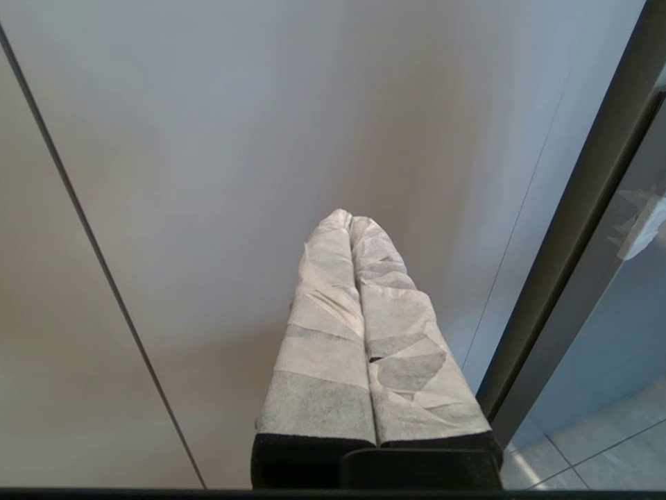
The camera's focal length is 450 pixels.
the spot at pixel x=591, y=267-the spot at pixel x=211, y=149 closer to camera: spot at pixel x=211, y=149
camera depth of the spot at pixel x=295, y=37 (millimeters): 299
the spot at pixel x=173, y=166 depth value (millimeters): 315
